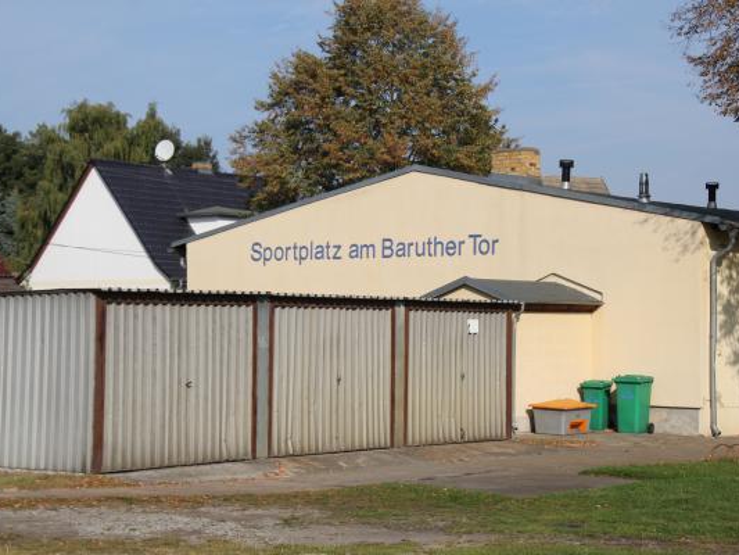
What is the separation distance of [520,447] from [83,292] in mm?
8118

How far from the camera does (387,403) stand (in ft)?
65.5

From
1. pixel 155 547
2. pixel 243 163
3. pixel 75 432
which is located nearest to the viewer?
pixel 155 547

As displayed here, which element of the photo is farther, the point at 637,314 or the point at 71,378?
the point at 637,314

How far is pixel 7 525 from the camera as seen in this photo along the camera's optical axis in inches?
471

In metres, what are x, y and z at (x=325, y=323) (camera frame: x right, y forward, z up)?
(-0.66, 19.15, -0.69)

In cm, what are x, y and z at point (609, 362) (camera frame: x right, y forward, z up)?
(461, 2478, -164)

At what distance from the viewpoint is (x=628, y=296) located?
24.5m

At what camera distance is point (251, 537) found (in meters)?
11.6

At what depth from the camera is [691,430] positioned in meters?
23.7

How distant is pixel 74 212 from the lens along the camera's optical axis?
46654 millimetres

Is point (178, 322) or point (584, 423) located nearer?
point (178, 322)

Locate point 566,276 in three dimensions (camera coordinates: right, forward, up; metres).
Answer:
(3.89, 25.43, 0.01)

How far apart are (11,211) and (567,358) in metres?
56.5

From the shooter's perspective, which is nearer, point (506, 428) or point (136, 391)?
point (136, 391)

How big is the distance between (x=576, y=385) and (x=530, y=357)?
1473 millimetres

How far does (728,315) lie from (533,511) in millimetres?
12102

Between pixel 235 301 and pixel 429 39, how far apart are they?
95.6 feet

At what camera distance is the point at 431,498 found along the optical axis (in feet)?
47.3

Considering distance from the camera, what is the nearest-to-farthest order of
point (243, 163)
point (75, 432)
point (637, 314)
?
1. point (75, 432)
2. point (637, 314)
3. point (243, 163)

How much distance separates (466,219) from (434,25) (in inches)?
797

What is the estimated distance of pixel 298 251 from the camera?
29.8 metres

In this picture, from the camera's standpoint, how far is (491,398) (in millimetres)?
21791
